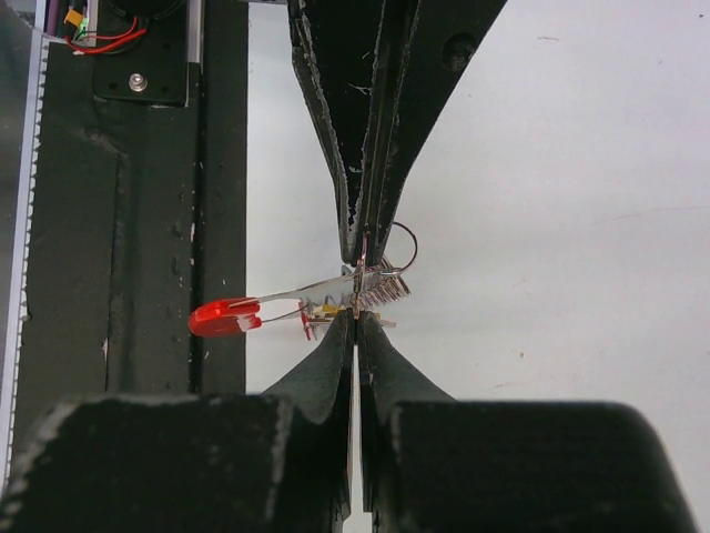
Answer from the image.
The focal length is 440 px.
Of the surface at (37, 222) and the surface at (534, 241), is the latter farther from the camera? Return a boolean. True
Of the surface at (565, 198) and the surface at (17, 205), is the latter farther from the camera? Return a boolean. False
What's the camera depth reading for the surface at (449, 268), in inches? Roughly 15.8 inches.
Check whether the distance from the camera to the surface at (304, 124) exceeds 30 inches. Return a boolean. False
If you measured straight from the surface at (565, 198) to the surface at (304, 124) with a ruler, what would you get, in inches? Roughly 10.6 inches.
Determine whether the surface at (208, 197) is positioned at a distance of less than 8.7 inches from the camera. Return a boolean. False
